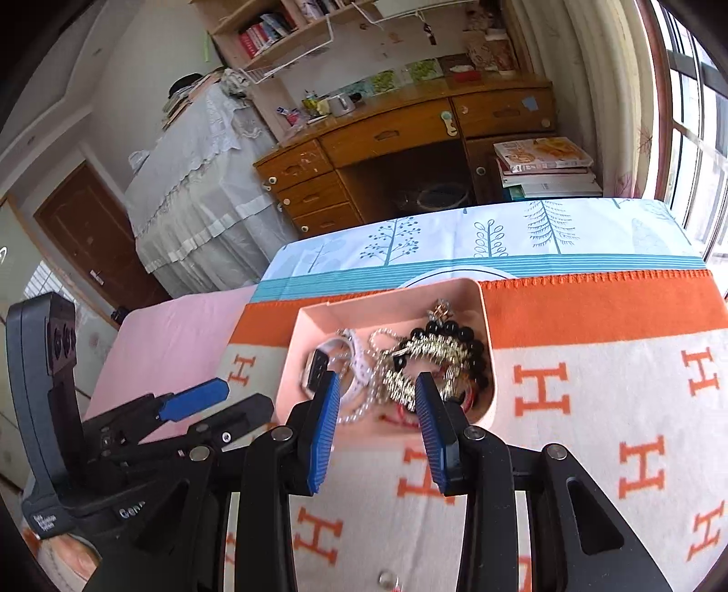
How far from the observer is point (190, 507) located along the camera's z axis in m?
0.043

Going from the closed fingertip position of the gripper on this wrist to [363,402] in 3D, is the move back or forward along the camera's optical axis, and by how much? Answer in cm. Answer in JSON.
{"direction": "forward", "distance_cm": 10.8}

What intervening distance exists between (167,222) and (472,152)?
168.3 cm

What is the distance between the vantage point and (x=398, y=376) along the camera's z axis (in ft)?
0.721

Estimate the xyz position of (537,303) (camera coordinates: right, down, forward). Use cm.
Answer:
(15.0, -0.8, 22.9)

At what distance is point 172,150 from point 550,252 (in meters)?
1.771

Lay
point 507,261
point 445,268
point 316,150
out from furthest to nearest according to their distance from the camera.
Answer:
point 316,150 → point 445,268 → point 507,261

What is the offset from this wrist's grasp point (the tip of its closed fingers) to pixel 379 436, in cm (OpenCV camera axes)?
(0.2, 6.6, 8.6)

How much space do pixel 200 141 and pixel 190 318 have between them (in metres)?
0.902

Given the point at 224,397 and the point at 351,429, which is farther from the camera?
the point at 351,429

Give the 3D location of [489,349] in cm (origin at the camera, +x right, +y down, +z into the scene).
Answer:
(7.8, 2.6, 18.0)

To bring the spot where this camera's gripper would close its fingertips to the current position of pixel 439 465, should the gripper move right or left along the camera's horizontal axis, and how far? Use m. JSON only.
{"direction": "right", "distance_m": 0.017}

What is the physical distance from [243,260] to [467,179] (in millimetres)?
1236

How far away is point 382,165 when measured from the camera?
1214mm

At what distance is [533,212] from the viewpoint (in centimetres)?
30.1

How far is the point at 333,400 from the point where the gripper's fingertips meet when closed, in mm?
30

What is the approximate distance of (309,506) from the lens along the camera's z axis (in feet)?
0.647

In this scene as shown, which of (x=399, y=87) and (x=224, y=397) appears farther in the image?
(x=399, y=87)

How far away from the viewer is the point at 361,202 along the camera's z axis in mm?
1158

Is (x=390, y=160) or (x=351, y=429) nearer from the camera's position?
(x=351, y=429)

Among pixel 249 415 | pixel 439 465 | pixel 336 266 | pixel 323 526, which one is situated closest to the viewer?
pixel 439 465

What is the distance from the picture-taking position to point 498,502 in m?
0.049

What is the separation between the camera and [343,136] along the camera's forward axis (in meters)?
0.858

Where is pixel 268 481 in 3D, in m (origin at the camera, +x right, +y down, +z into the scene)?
(-0.027, 0.043, 0.057)

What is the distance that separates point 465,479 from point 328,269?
0.356m

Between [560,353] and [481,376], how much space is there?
7.5cm

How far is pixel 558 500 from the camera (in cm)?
4.6
